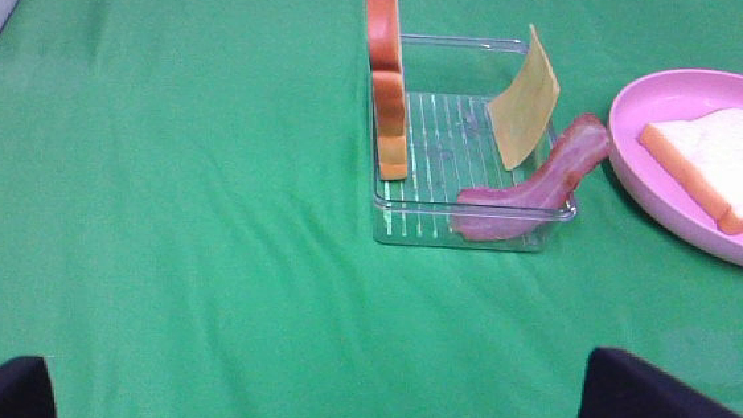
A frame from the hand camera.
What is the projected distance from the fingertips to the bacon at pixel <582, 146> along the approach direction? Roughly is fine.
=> About 32 cm
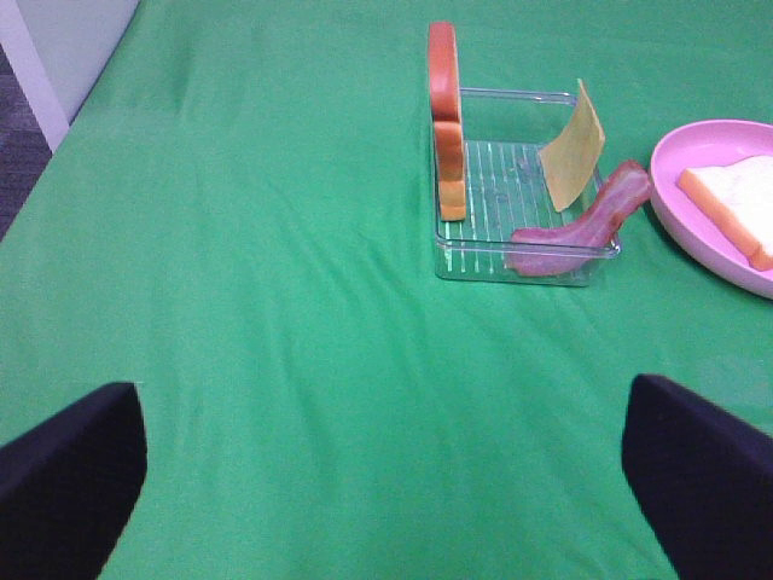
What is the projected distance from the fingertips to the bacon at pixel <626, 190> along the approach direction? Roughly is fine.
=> About 32 cm
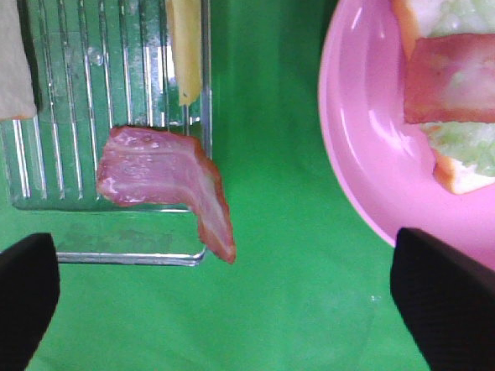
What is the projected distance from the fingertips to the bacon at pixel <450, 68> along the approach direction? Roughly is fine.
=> About 9 cm
